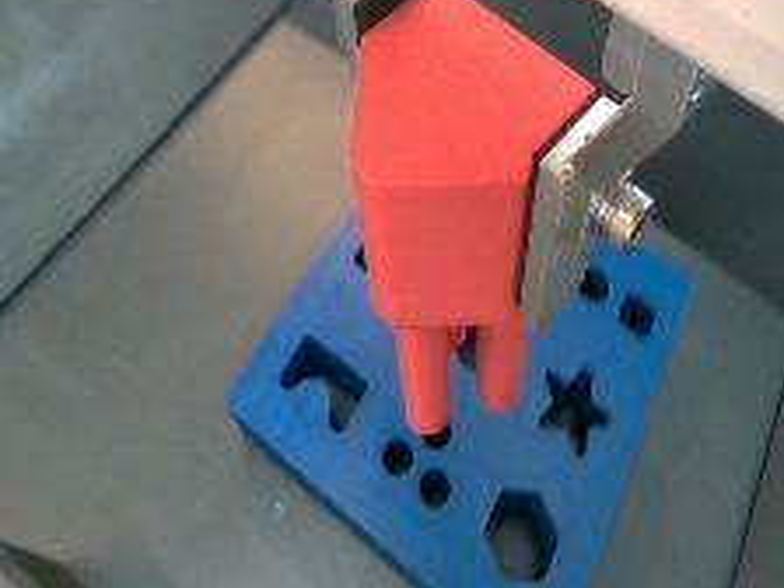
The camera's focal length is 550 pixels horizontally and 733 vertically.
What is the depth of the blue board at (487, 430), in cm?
33.7
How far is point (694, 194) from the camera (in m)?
0.427
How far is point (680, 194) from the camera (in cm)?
43.3
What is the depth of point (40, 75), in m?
0.418
